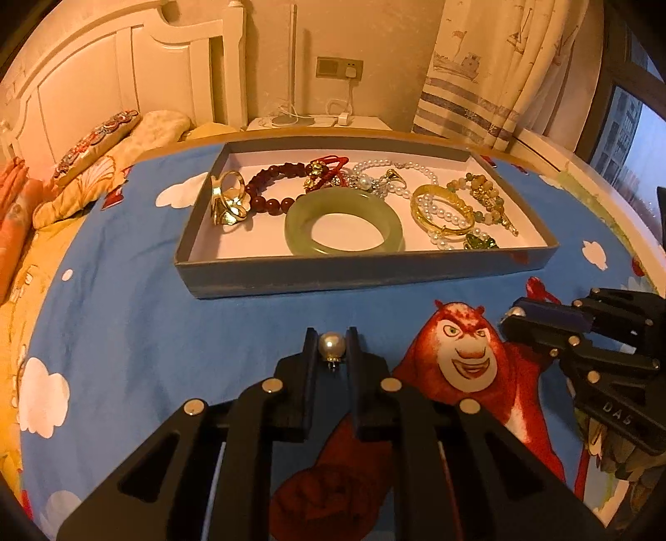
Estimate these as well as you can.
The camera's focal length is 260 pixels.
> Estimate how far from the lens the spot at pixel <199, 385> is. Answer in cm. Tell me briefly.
Measured from the camera, the spot at pixel <199, 385> is 10.8 cm away.
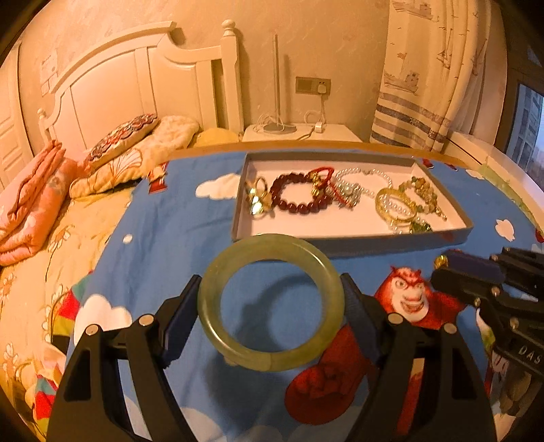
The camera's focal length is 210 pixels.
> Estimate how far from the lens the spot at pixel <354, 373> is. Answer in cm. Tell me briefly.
Measured from the camera, the spot at pixel <354, 373> is 11.5 cm away.
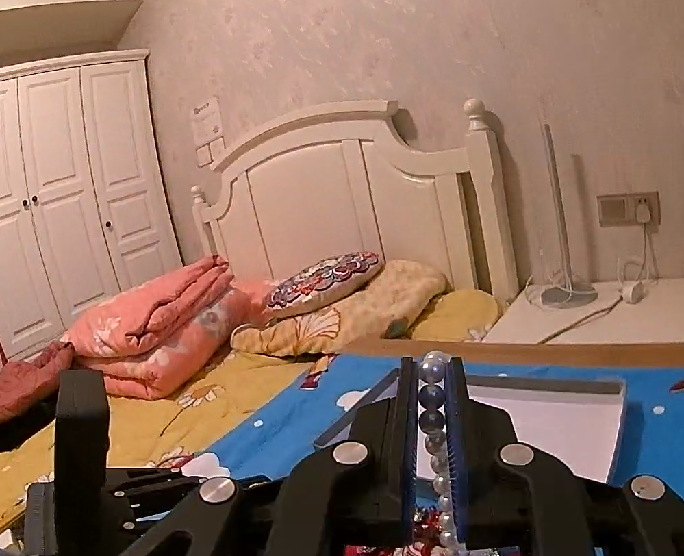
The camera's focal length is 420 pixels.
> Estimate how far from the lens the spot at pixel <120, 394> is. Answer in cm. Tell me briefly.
Measured from the camera, the spot at pixel <120, 394> is 118.5 cm away.
